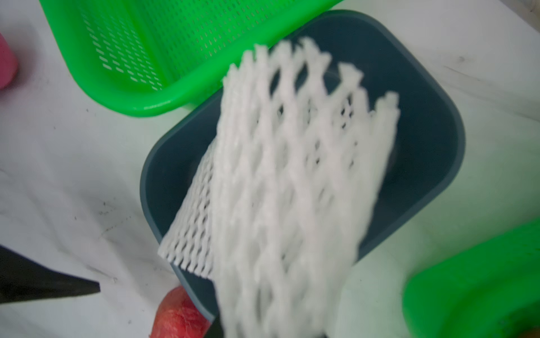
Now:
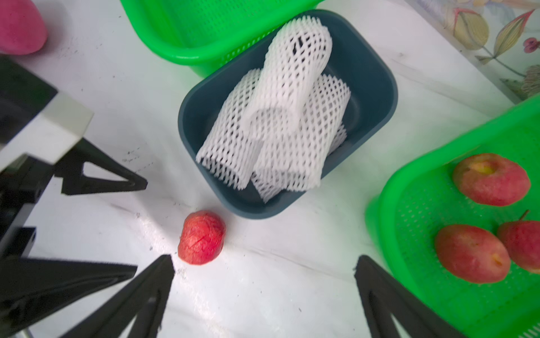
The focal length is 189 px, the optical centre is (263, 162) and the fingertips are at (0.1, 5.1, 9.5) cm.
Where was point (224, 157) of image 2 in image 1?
[192, 262]
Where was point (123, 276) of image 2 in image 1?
out of view
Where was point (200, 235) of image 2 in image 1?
[173, 337]
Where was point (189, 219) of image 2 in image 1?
[161, 313]
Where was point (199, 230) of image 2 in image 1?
[171, 330]
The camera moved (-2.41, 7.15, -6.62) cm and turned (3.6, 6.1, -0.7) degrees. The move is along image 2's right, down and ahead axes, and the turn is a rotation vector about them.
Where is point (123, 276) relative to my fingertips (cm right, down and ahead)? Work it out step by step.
Same point in image 1: out of view, so can't triangulate
Depth by eye ≈ 14.7 cm
Right of the camera ≈ -10.9 cm
Down from the camera ≈ 8.3 cm
Offset = (right, down, depth) - fingertips = (-10.9, 8.3, 14.7) - (0.1, 5.1, 9.5) = (-11.0, 3.2, 5.2) cm
Between the fingers? no
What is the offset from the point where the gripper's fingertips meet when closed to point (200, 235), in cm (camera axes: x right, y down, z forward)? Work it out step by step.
Same point in image 1: (173, 337)
Lens distortion: small
Without the rotation = (173, 337) rotated by (-3.6, -6.1, 0.7) degrees = (137, 371)
Shift in y = 371 - 235 = 136 px
Pixels from centre = 371 - 162 = 209 px
Depth = (focal length * move down - pixels from centre * move ahead) / shift = (189 * 7.15 - 209 * (-6.62)) / 136 = (1351.35 - (-1383.58)) / 136 = 2734.93 / 136 = 20.1 cm
Right of the camera ≈ -6.7 cm
Down from the camera ≈ 7.2 cm
Offset = (right, down, depth) - fingertips = (-6.7, 7.2, 20.1) - (0.1, 5.1, 9.5) = (-6.8, 2.1, 10.6) cm
Between the fingers? no
